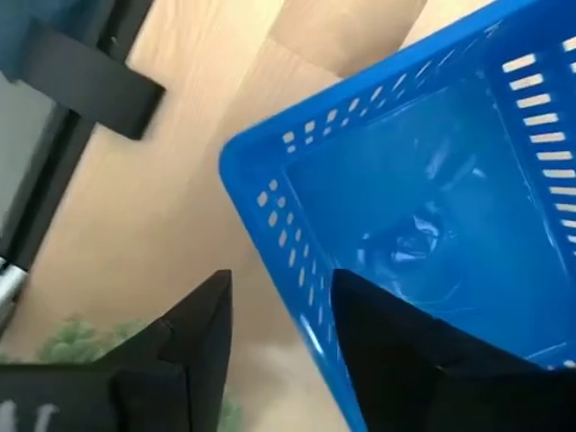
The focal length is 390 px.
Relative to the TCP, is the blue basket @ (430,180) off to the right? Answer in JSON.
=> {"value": true}
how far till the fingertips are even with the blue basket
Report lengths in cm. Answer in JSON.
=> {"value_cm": 5.5}
